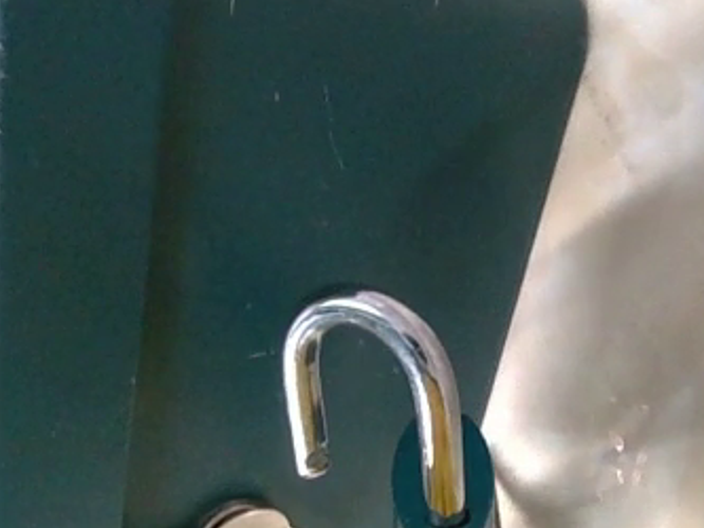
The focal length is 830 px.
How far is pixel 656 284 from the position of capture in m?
0.10

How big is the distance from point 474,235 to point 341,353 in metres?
0.02

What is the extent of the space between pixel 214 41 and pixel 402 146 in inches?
1.06

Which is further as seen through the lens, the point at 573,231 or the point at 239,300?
the point at 573,231

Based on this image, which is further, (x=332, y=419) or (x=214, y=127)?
(x=332, y=419)

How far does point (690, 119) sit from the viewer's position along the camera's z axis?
0.10 meters

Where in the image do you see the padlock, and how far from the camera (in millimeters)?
[445,510], 85 millimeters

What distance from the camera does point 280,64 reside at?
0.284 ft

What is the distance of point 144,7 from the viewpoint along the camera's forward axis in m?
0.08

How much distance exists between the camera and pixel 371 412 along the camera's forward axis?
0.12 m

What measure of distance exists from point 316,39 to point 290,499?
62 mm

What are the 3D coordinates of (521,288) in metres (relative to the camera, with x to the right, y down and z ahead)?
(0.026, 0.004, 0.125)

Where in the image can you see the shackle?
(381, 334)

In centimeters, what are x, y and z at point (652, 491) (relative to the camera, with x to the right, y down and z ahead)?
(4.0, 3.1, 10.7)

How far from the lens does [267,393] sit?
0.340ft

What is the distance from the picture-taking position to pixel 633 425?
4.30 inches

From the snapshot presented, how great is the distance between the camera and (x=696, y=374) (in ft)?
0.33

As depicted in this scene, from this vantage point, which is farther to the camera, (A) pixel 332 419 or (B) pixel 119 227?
(A) pixel 332 419

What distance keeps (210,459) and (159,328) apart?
0.02 m
